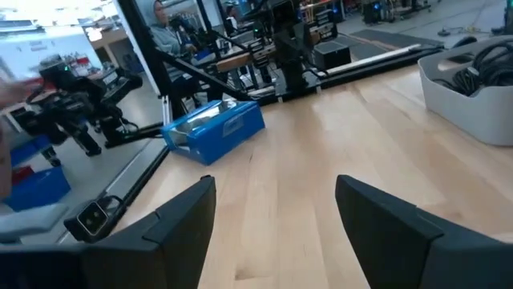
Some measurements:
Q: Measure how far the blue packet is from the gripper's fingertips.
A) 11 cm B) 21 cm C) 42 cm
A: C
